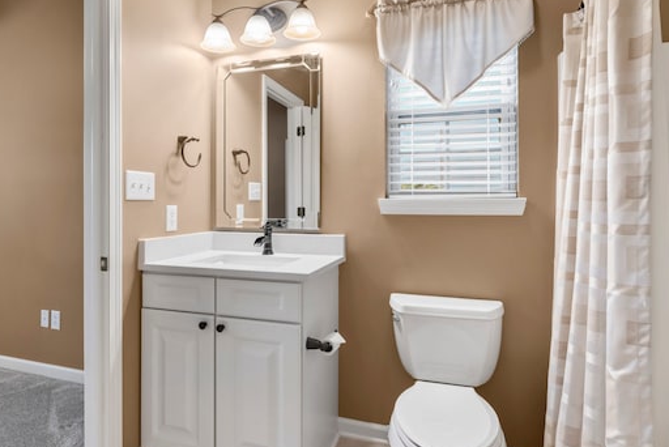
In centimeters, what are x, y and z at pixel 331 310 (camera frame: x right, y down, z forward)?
(-2, 40, 186)

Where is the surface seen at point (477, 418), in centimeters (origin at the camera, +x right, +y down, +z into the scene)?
(47, 65, 139)

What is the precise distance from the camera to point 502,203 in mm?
1734

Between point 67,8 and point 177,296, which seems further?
point 67,8

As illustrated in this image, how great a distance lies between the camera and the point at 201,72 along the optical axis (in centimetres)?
208

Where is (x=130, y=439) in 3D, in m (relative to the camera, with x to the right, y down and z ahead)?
(-0.84, 0.89, 1.65)

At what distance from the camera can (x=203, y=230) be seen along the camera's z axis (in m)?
2.12

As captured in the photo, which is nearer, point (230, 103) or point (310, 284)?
point (310, 284)

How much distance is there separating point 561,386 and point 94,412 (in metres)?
1.70

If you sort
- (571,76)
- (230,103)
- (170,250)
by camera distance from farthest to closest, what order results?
(230,103), (170,250), (571,76)

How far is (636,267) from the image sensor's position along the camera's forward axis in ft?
3.28

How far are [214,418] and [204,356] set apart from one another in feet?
0.81

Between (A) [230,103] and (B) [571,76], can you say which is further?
(A) [230,103]

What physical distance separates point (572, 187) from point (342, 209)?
3.16 feet

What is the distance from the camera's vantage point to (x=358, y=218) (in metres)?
1.95

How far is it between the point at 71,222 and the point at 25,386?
40.4 inches

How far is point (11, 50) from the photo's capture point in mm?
2495

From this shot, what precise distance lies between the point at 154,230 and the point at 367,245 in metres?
0.98

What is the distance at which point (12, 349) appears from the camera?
260cm

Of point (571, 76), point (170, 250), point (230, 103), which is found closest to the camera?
point (571, 76)

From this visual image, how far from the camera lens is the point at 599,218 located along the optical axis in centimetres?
112

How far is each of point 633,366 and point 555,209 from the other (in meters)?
0.79

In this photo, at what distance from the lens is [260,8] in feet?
6.52
